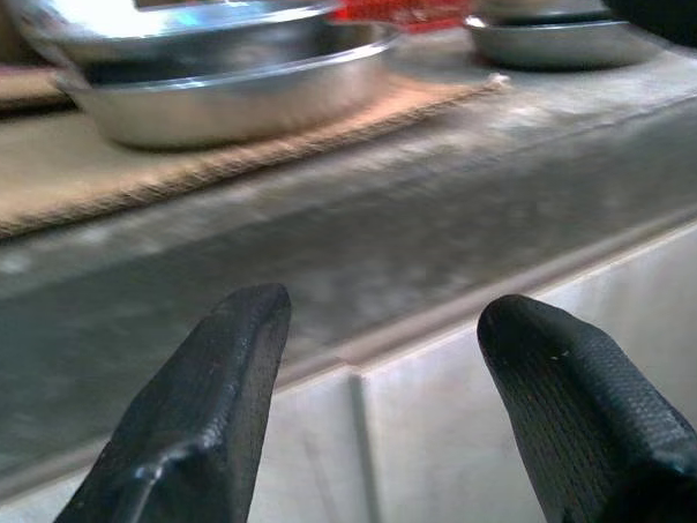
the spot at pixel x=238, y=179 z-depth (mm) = 195
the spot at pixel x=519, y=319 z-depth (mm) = 88
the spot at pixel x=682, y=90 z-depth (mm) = 252
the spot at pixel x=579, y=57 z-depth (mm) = 296
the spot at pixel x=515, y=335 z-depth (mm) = 89
